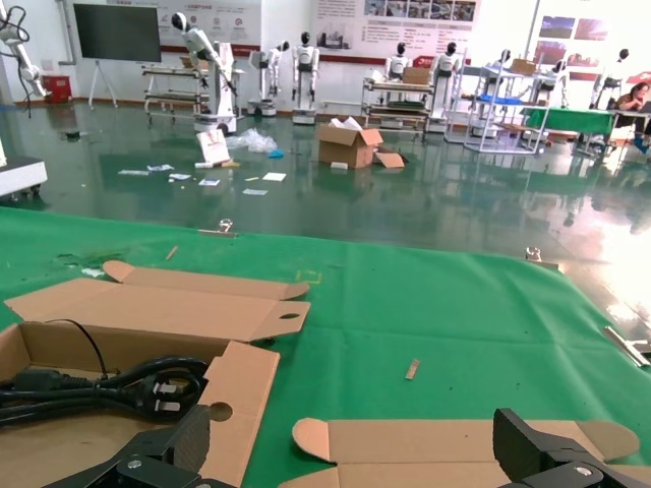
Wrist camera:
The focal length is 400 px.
camera depth of pixel column 527, row 312 - 56 cm
pixel column 349, row 309 observed depth - 55 cm
range to pixel column 106, row 370 - 41 cm
pixel column 473, row 36 distance from viewpoint - 522 cm
estimated 3D distance, pixel column 71, row 249 to pixel column 473, row 36 - 585 cm
farther one between pixel column 241, row 110 and pixel column 71, row 249 - pixel column 241, row 110
straight-line distance pixel column 527, row 312 to pixel column 602, row 352 - 10 cm
pixel column 602, row 352 distance to camera - 49 cm
